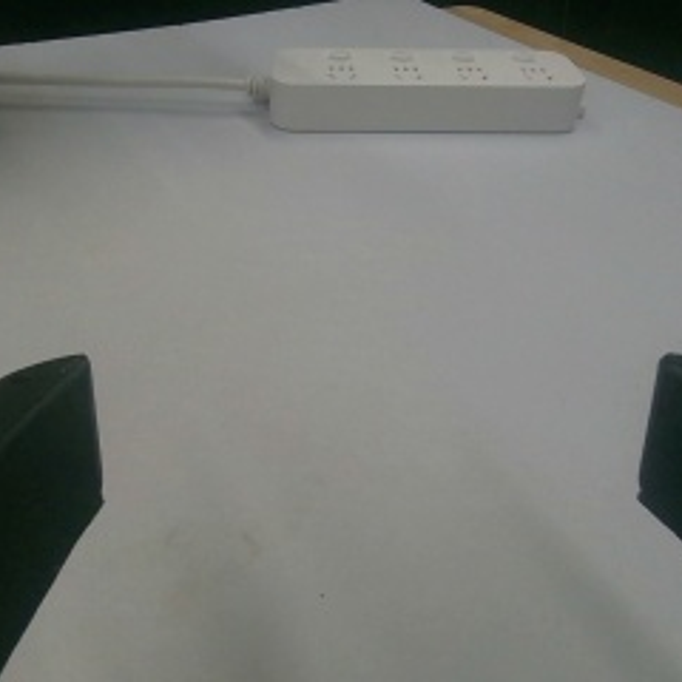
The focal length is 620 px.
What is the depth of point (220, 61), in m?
0.483
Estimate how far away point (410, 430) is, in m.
0.216
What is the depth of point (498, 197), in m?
0.339
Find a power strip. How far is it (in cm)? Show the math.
Position in the image: (339, 92)
Opposite edges: (268, 88), (581, 91)
Size in the image = √((581 - 268)² + (91 - 88)²) = 313 px
Actual size ≈ 19.3 cm
Depth = focal length × actual size / size in the image = 620 × 19.3 / 313 = 38.2 cm
